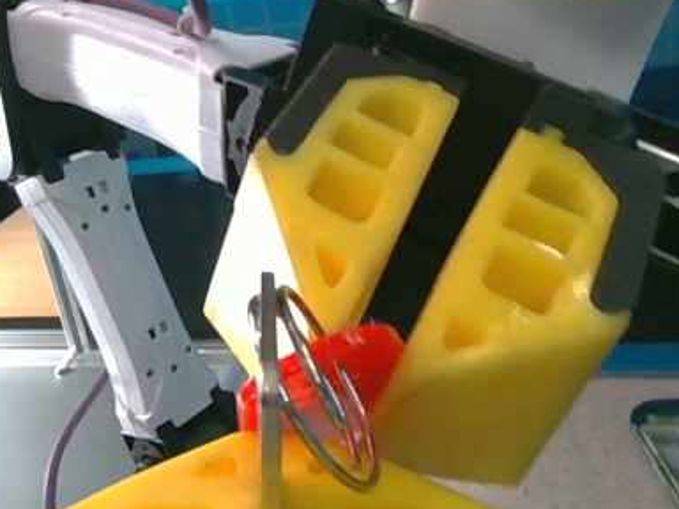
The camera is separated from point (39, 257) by 107 centimeters.
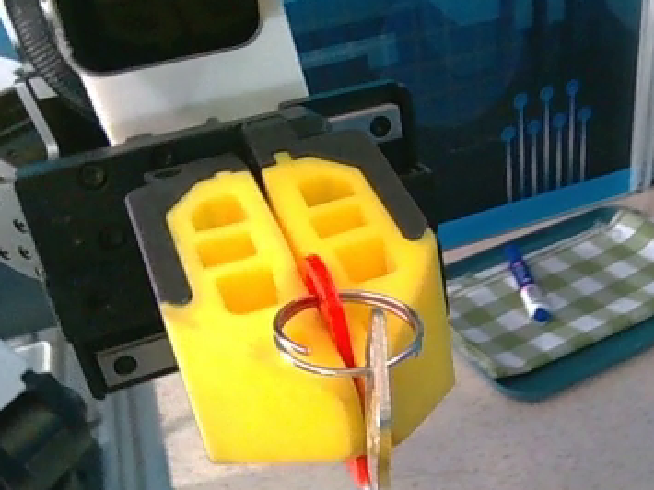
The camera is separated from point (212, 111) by 18 centimeters.
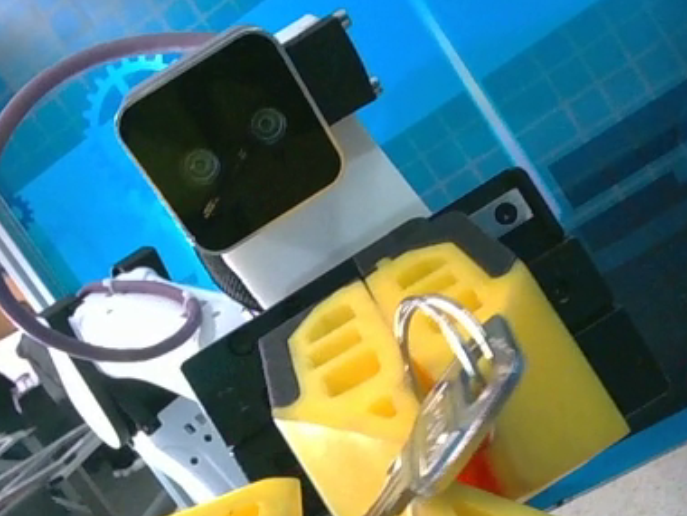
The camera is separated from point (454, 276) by 13 centimeters.
